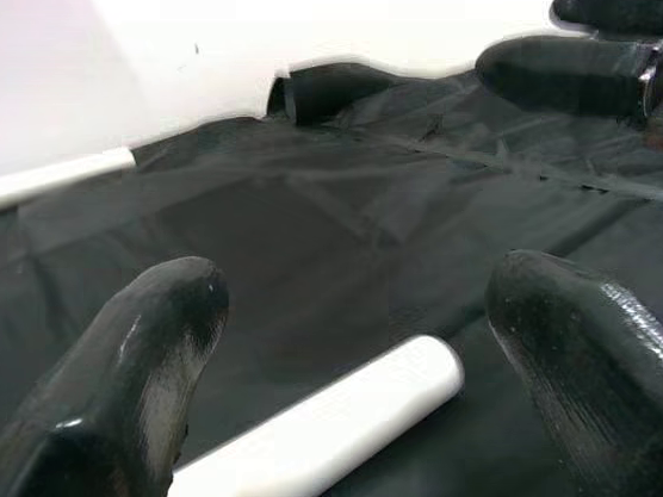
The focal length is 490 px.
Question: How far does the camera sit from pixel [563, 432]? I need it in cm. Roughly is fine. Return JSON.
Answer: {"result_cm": 8}

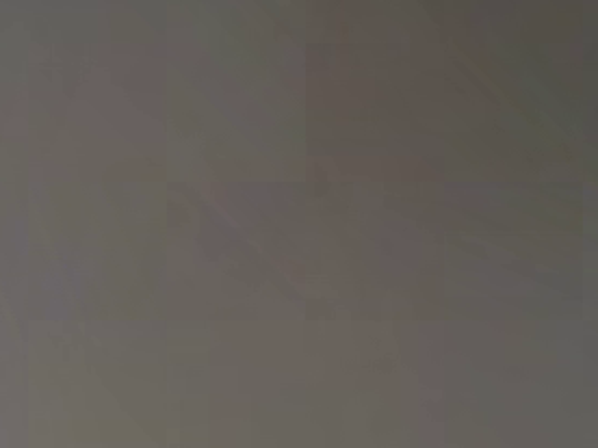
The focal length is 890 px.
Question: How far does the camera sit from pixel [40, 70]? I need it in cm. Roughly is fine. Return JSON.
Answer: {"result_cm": 9}

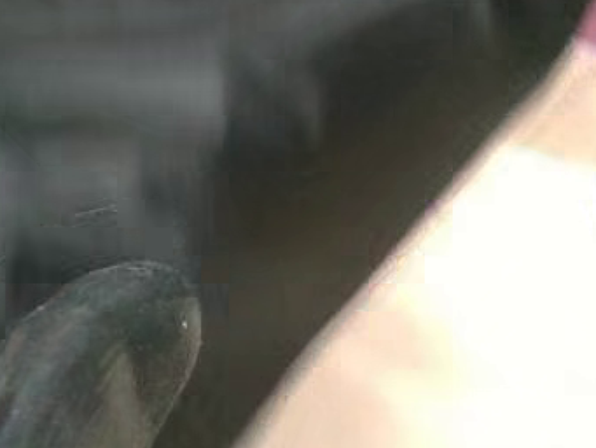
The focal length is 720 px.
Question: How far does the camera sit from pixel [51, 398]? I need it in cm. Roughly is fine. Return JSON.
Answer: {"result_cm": 7}

